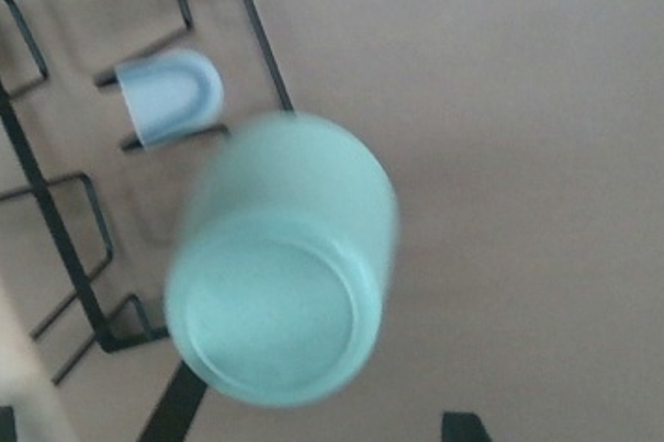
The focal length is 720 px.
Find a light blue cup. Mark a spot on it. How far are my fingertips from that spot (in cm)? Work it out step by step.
Where the fingertips would meet: pixel (235, 428), depth ≈ 16.4 cm
Light blue cup: pixel (280, 269), depth ≈ 17.6 cm
Forward = object depth - fingertip depth = 17.6 - 16.4 = 1.2 cm
Right of the fingertips ≈ 1.0 cm
Down from the fingertips ≈ -3.4 cm
Total distance = √(forward² + right² + down²) = √(1.2² + 1.0² + (-3.4)²) = 3.7 cm
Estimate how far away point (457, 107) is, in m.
0.321
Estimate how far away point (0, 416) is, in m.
0.143
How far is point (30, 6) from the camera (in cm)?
33.3
